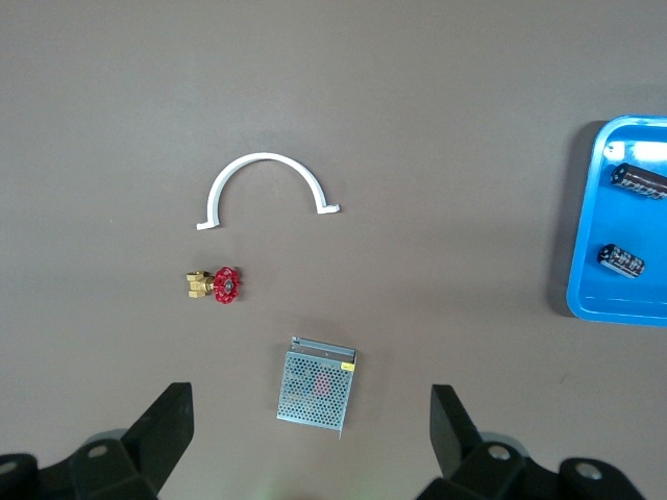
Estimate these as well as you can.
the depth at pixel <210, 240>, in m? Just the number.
0.589
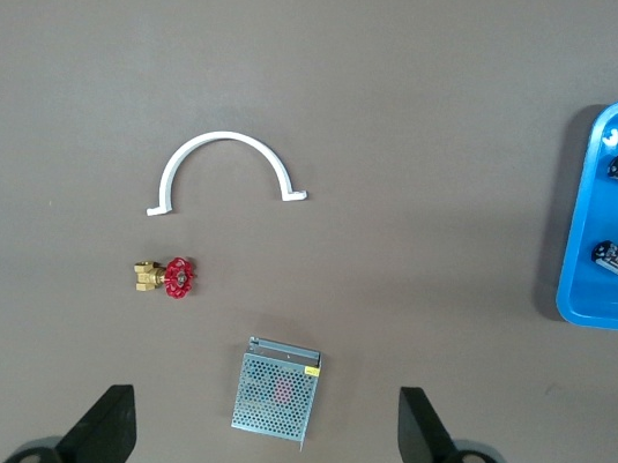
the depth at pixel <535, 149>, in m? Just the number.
0.542
